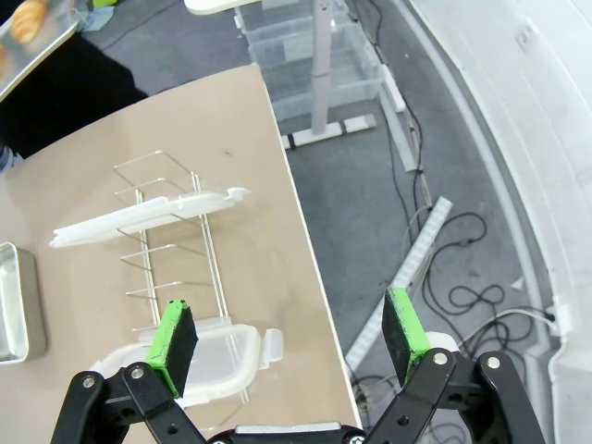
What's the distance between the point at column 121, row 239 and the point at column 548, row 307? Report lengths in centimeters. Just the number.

166.8

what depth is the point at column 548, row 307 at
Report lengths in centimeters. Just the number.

123.9

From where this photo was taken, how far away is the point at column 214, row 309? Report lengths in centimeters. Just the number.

41.2

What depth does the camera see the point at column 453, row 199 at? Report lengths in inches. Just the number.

55.0

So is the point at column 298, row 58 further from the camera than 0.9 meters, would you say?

Yes.

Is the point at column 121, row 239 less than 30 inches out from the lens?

Yes.

